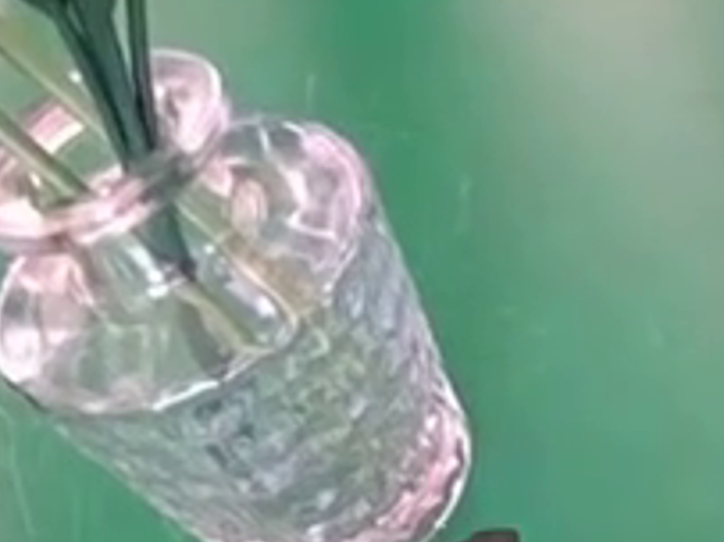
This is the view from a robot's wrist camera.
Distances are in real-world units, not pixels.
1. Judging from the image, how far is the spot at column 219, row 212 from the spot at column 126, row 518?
Approximately 11.6 centimetres
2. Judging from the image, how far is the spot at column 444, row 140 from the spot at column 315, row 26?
Approximately 9.0 centimetres
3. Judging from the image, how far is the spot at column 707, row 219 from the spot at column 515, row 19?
Approximately 11.5 centimetres
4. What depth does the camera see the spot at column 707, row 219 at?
Approximately 27.2 centimetres
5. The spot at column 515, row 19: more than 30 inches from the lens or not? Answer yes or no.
No
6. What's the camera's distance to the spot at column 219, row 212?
Approximately 19.2 centimetres
